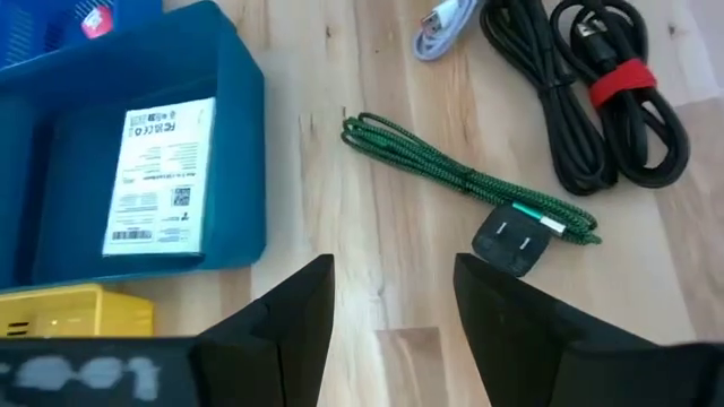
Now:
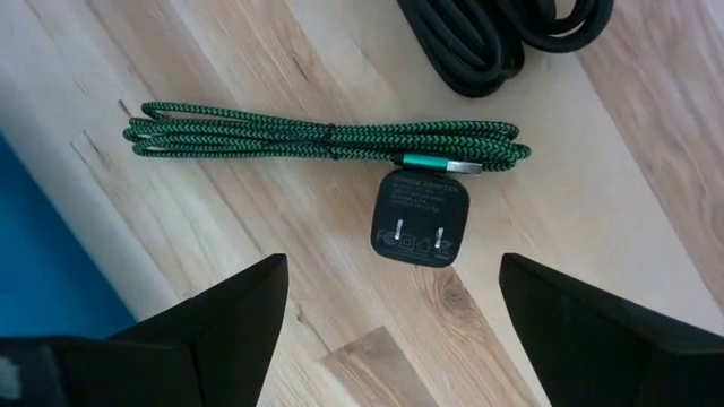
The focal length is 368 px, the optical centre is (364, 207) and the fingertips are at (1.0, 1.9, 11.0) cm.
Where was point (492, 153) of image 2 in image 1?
[575, 223]
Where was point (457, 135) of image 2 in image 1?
[555, 203]
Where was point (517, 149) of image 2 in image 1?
[592, 236]
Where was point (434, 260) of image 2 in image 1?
[510, 270]
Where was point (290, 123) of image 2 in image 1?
[446, 158]
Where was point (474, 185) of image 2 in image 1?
[550, 251]
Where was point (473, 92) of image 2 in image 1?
[574, 189]
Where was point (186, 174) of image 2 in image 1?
[357, 164]
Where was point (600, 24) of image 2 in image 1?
[674, 176]
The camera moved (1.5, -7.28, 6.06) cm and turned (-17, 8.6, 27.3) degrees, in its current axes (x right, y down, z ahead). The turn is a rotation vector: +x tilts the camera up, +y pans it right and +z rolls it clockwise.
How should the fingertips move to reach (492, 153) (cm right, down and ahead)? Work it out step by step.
Match in image 1: (575, 223)
Lens distortion: small
Corrected for the turn = (575, 223) rotated by (17, -8.6, -27.3) degrees = (479, 31)
Shift in y = 31 - 153 = -122 px
Pixels from centre = 31 - 207 = -176 px
Depth = (focal length * move down - pixels from centre * move ahead) / shift = (368 * (-7.28) - (-176) * 6.06) / (-122) = (-2679.04 - (-1066.56)) / (-122) = -1612.48 / (-122) = 13.2 cm
Right of the camera = (x - centre x) * depth / focal length = (492 - 364) * 13.2 / 368 = 4.6 cm
Down from the camera = (y - centre y) * depth / focal length = (153 - 207) * 13.2 / 368 = -1.9 cm
Offset = (right, down, depth) - fingertips = (4.6, -1.9, 13.2) - (1.0, 1.9, 11.0) = (3.6, -3.8, 2.2) cm
If I closed now, would that point be between the fingertips? no
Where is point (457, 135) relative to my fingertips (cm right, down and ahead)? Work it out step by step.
Match in image 1: (555, 203)
Lens distortion: small
Corrected for the turn = (555, 203) rotated by (17, -8.6, -27.3) degrees = (454, 20)
Shift in y = 20 - 135 = -115 px
Pixels from centre = 20 - 207 = -187 px
Depth = (focal length * move down - pixels from centre * move ahead) / shift = (368 * (-7.28) - (-187) * 6.06) / (-115) = (-2679.04 - (-1133.22)) / (-115) = -1545.82 / (-115) = 13.4 cm
Right of the camera = (x - centre x) * depth / focal length = (457 - 364) * 13.4 / 368 = 3.4 cm
Down from the camera = (y - centre y) * depth / focal length = (135 - 207) * 13.4 / 368 = -2.6 cm
Offset = (right, down, depth) - fingertips = (3.4, -2.6, 13.4) - (1.0, 1.9, 11.0) = (2.4, -4.5, 2.4) cm
If I closed now, would that point be between the fingertips? no
